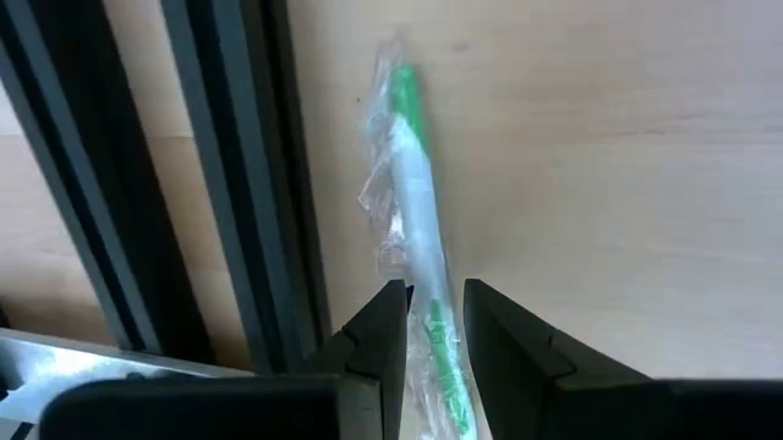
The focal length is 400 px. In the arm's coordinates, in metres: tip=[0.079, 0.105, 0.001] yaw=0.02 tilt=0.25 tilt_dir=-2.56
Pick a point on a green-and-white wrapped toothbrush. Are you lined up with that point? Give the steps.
Green-and-white wrapped toothbrush: pixel (414, 194)
Spot straight below the gripper: (432, 289)
Gap right in the picture ≈ -0.006 m
Gap up in the picture ≈ 0.026 m
Picture right, in the arm's axes = (cos(yaw), sin(yaw)) = (cos(0.02), sin(0.02)) = (1.000, 0.020)
Picture up, in the arm's axes = (-sin(yaw), cos(yaw)) = (-0.020, 1.000)
Move = gap right · picture right + gap up · picture up = -0.006 · (1.000, 0.020) + 0.026 · (-0.020, 1.000) = (-0.007, 0.026) m
Goal = tip + move = (0.079, 0.105) + (-0.007, 0.026) = (0.072, 0.131) m
Distance to move = √((-0.007)² + 0.026²) = 0.027 m
Lined up (within 0.02 m)? 0.027 ≥ 0.02, so no
